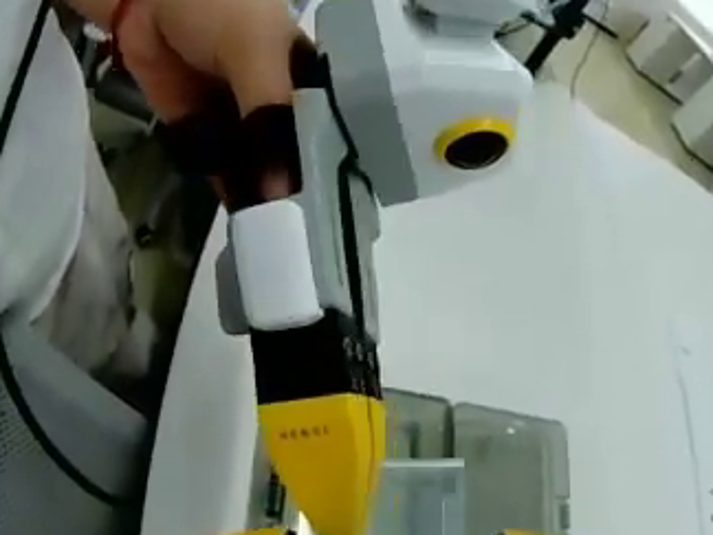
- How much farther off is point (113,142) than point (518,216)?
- Approx. 66.4 centimeters
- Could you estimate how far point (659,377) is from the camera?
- Approx. 46.0 centimeters
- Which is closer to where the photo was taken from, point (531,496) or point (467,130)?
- Point (467,130)
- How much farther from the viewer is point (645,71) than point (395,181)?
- Approx. 355.9 centimeters
